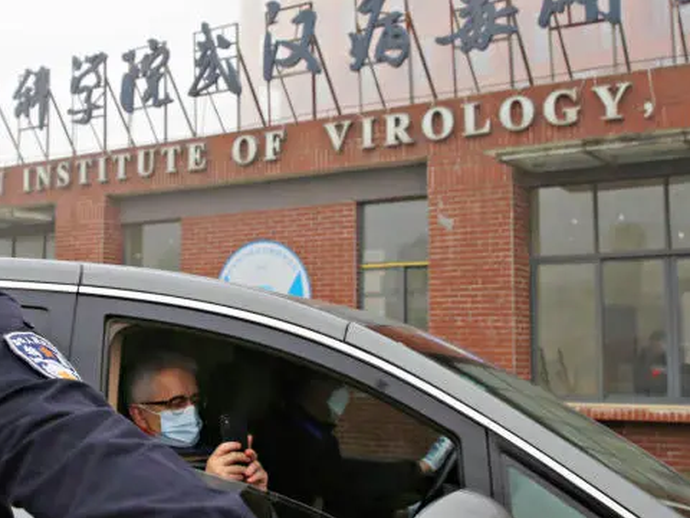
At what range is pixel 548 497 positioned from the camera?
1.88 m

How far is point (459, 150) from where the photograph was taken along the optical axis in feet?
33.2

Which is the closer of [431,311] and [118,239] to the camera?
[431,311]

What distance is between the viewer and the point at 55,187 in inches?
521

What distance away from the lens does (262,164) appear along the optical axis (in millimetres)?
11436

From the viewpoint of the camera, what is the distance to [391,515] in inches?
99.7

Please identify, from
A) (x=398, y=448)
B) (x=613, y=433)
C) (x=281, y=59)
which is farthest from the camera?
(x=281, y=59)

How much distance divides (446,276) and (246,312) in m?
8.07

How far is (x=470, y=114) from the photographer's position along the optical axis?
10.0 m

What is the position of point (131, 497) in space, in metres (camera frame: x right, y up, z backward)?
(-0.24, -0.26, -0.95)

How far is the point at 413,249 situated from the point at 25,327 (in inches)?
377

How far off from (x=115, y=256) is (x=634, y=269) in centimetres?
718

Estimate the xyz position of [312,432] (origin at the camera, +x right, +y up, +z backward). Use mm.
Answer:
(-116, -602, -3051)

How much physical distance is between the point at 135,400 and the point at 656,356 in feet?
25.9

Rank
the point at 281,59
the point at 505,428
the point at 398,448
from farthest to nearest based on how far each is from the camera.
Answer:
1. the point at 281,59
2. the point at 398,448
3. the point at 505,428

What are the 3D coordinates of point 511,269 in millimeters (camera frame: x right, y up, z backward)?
(1776, -115, -9703)

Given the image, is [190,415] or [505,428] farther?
[190,415]

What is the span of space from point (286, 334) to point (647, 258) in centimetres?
812

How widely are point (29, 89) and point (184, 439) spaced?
13459 mm

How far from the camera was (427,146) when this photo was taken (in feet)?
33.9

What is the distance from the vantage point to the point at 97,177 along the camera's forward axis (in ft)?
41.9

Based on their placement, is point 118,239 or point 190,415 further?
point 118,239

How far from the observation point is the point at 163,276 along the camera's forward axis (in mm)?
2265
